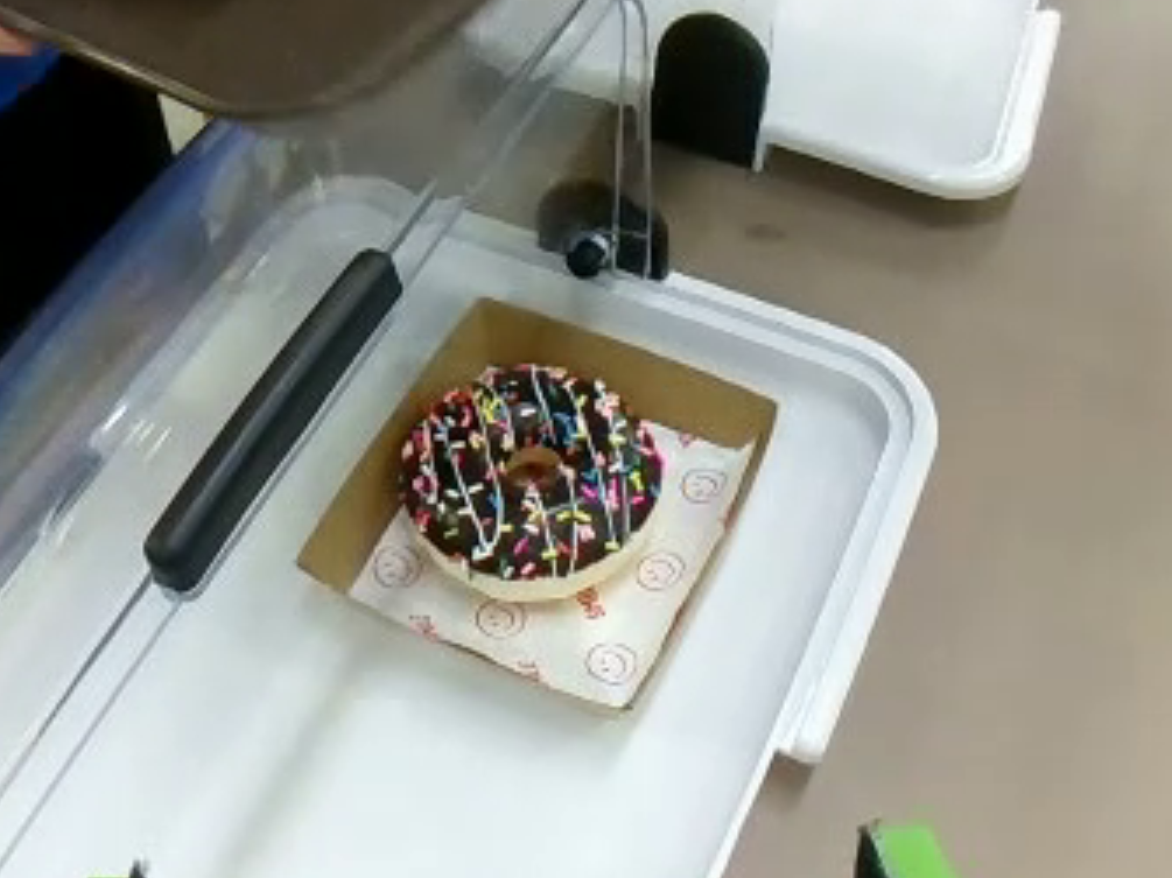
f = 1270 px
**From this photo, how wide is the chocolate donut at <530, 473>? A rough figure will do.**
9 centimeters

